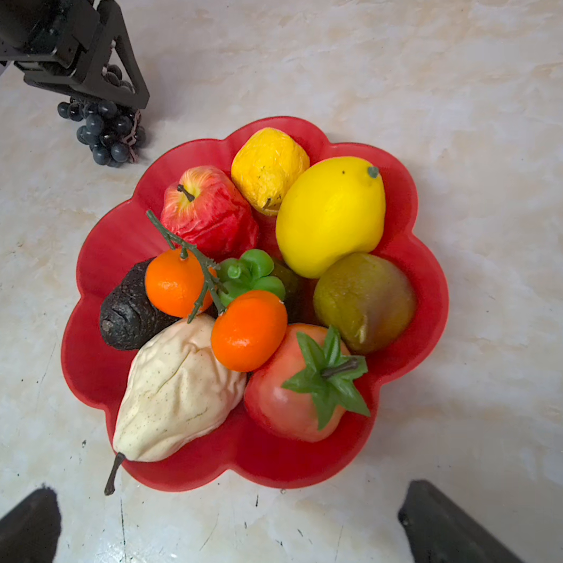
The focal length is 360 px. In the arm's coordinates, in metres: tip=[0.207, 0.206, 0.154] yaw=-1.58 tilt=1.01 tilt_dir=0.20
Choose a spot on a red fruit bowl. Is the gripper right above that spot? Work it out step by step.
Red fruit bowl: at (275, 462)
Spot straight below the gripper: (309, 515)
Offset right in the picture ≈ -0.010 m
Offset up in the picture ≈ 0.023 m
Picture right, in the arm's axes = (cos(yaw), sin(yaw)) = (cos(-1.58), sin(-1.58)) = (-0.009, -1.000)
Picture up, in the arm's axes = (-sin(yaw), cos(yaw)) = (1.000, -0.009)
Move = offset right · picture right + offset up · picture up = -0.010 · (-0.009, -1.000) + 0.023 · (1.000, -0.009) = (0.023, 0.010) m
Goal = tip + move = (0.207, 0.206) + (0.023, 0.010) = (0.230, 0.216) m
Length of the move = √(0.023² + 0.010²) = 0.025 m
Lined up (within 0.02 m)? 0.025 ≥ 0.02, so no
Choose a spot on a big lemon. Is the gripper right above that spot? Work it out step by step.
Big lemon: at (332, 208)
Spot straight below the gripper: (309, 515)
Offset right in the picture ≈ 0.038 m
Offset up in the picture ≈ 0.141 m
Picture right, in the arm's axes = (cos(yaw), sin(yaw)) = (cos(-1.58), sin(-1.58)) = (-0.009, -1.000)
Picture up, in the arm's axes = (-sin(yaw), cos(yaw)) = (1.000, -0.009)
Move = offset right · picture right + offset up · picture up = 0.038 · (-0.009, -1.000) + 0.141 · (1.000, -0.009) = (0.141, -0.039) m
Goal = tip + move = (0.207, 0.206) + (0.141, -0.039) = (0.348, 0.167) m
Length of the move = √(0.141² + (-0.039)²) = 0.146 m
Lined up (within 0.02 m)? 0.146 ≥ 0.02, so no
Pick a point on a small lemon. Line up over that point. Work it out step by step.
Small lemon: at (271, 159)
Spot straight below the gripper: (309, 515)
Offset right in the picture ≈ 0.003 m
Offset up in the picture ≈ 0.200 m
Picture right, in the arm's axes = (cos(yaw), sin(yaw)) = (cos(-1.58), sin(-1.58)) = (-0.009, -1.000)
Picture up, in the arm's axes = (-sin(yaw), cos(yaw)) = (1.000, -0.009)
Move = offset right · picture right + offset up · picture up = 0.003 · (-0.009, -1.000) + 0.200 · (1.000, -0.009) = (0.200, -0.005) m
Goal = tip + move = (0.207, 0.206) + (0.200, -0.005) = (0.407, 0.201) m
Length of the move = √(0.200² + (-0.005)²) = 0.200 m
Lined up before moving (within 0.02 m)? 0.200 ≥ 0.02, so no
